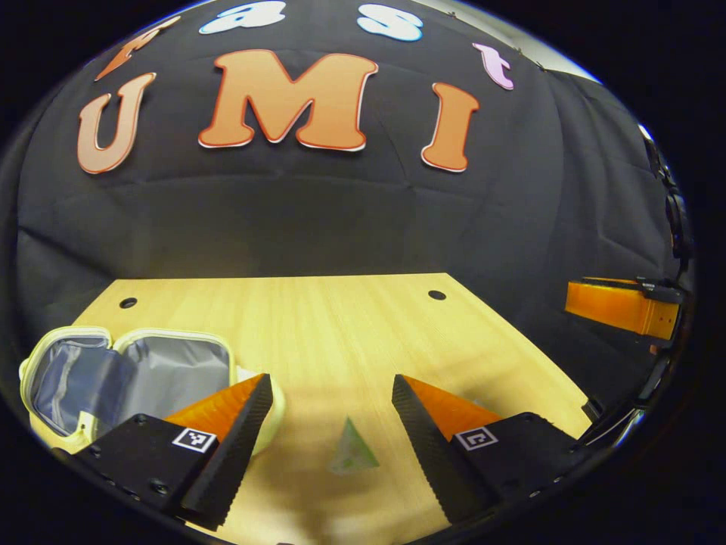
**Question:** camera to the spot at <308, 95> distance pls
No need to be exact.
**Answer:** roughly 37 cm

**Question:** For this image, determine the depth of the spot at <347, 365>. No need to be exact.
**Answer:** roughly 40 cm

**Question:** Please report the distance between the lens and the wooden desk at <332, 325>. No need to be exact.
**Answer:** roughly 51 cm

**Question:** Compare the depth of the spot at <373, 310> and the small pale-green triangular sachet at <352, 449>. Which is farther?
**Answer:** the spot at <373, 310>

